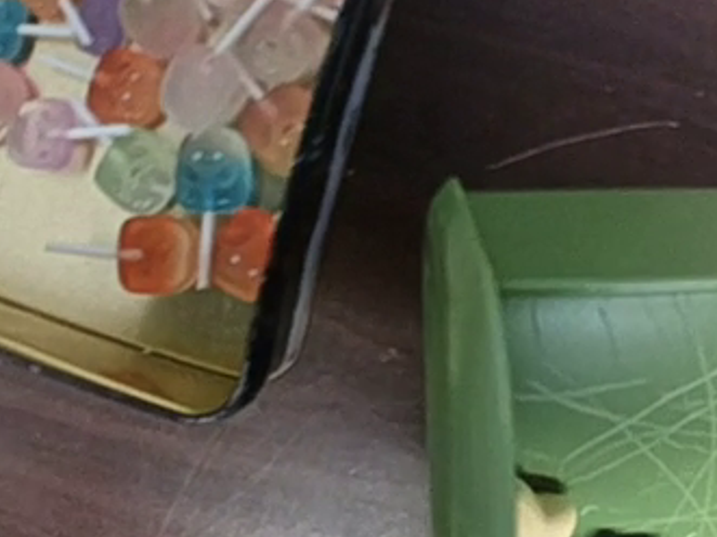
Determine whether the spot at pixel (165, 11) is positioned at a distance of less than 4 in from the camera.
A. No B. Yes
A. No
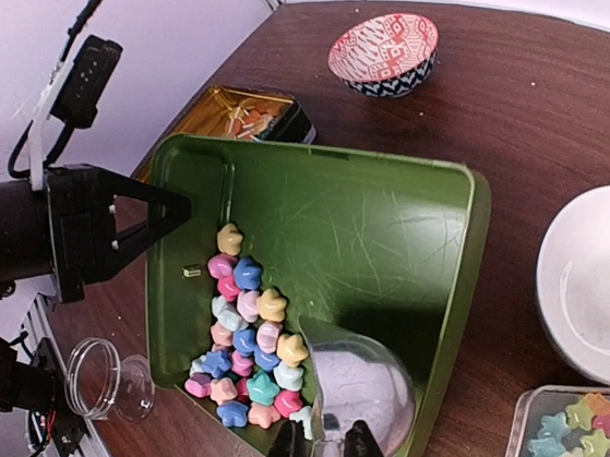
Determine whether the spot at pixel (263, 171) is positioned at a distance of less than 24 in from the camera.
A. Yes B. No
A. Yes
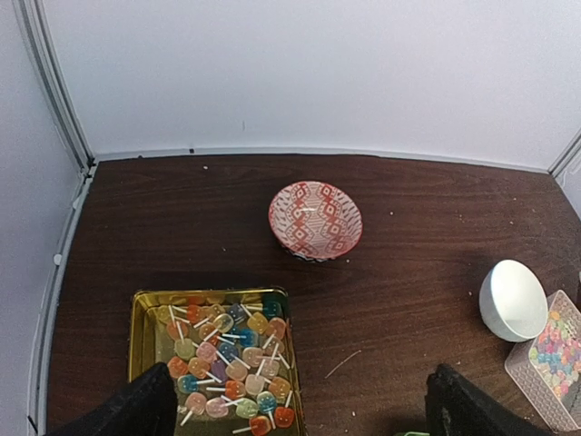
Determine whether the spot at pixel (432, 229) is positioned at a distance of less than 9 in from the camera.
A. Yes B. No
B. No
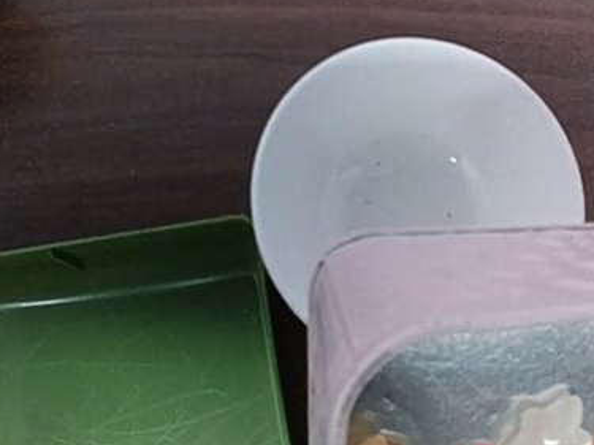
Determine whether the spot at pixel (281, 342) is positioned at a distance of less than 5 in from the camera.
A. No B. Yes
A. No
